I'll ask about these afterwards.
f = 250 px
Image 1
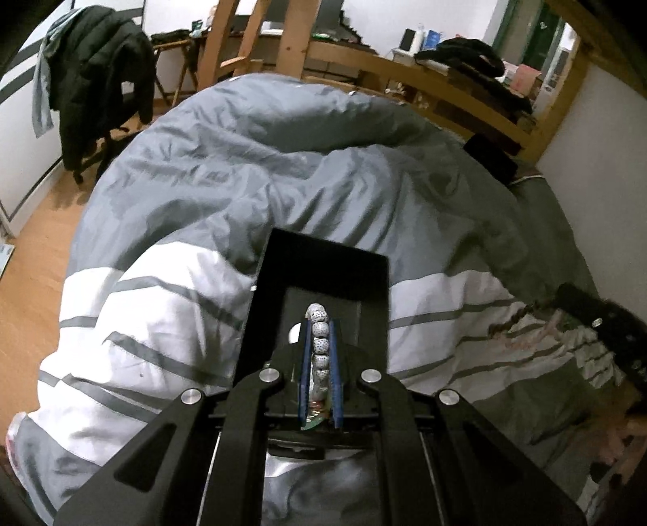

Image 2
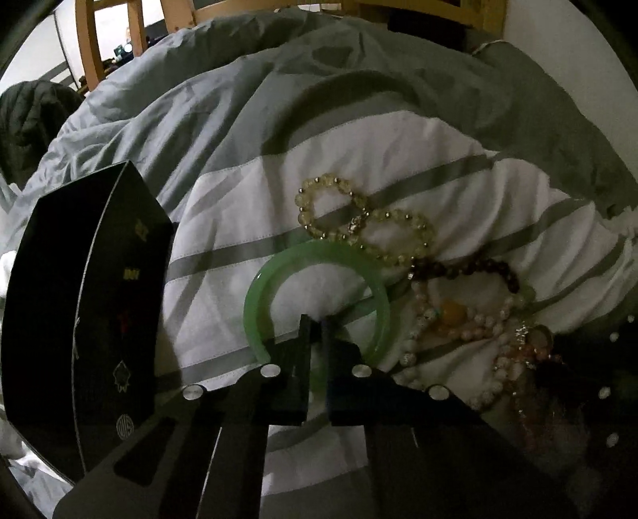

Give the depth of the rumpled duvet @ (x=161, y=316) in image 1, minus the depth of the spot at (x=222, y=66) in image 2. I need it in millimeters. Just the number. -115
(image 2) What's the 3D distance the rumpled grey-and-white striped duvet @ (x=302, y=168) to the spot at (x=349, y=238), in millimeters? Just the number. 46
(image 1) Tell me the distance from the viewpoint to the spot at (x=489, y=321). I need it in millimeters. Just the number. 265
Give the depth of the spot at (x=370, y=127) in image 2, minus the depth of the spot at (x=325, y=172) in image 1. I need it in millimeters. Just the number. -236
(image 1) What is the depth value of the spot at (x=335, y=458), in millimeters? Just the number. 171
